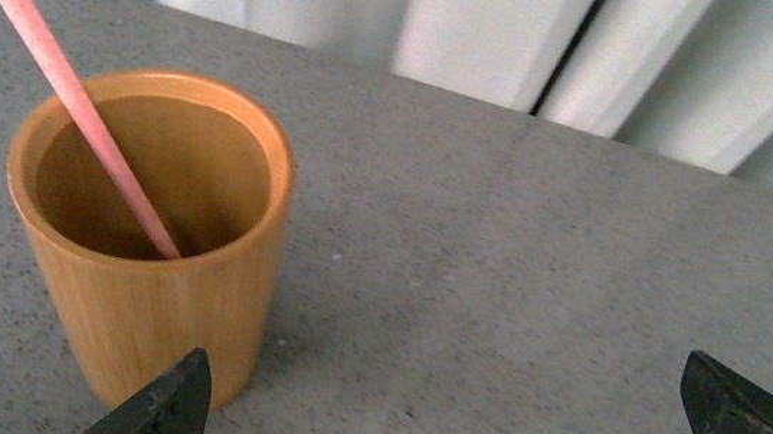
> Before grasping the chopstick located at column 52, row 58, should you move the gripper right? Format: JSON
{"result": false}
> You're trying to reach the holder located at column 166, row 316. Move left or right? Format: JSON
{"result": "left"}
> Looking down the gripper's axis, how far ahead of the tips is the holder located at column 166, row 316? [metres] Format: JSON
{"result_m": 0.060}
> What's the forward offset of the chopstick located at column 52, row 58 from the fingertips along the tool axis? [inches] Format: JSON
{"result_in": 3.8}
